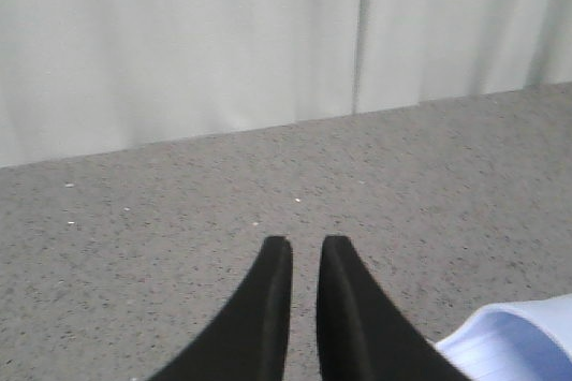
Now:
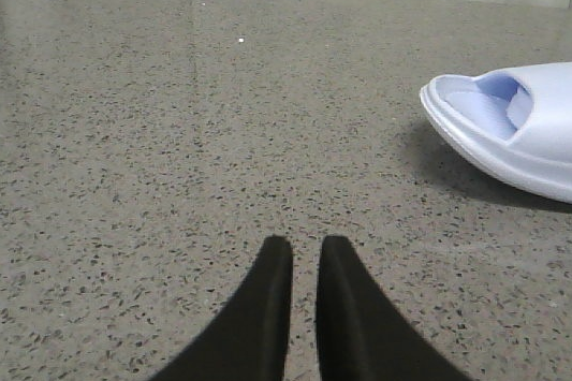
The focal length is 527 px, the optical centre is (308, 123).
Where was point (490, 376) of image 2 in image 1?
out of view
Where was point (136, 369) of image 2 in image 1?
out of view
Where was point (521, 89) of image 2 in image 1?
out of view
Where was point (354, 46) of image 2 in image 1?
[160, 285]
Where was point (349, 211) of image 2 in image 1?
out of view
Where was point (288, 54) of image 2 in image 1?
[86, 338]
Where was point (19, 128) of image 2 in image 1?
out of view
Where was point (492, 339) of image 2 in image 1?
out of view
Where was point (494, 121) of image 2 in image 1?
out of view
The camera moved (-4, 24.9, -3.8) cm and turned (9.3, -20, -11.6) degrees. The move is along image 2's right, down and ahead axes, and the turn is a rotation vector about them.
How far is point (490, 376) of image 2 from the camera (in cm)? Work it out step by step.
In image 1: out of view, so can't triangulate
Estimated depth ≈ 17.6 cm
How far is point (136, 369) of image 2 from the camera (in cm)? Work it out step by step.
In image 1: out of view, so can't triangulate
Estimated depth ≈ 16.9 cm
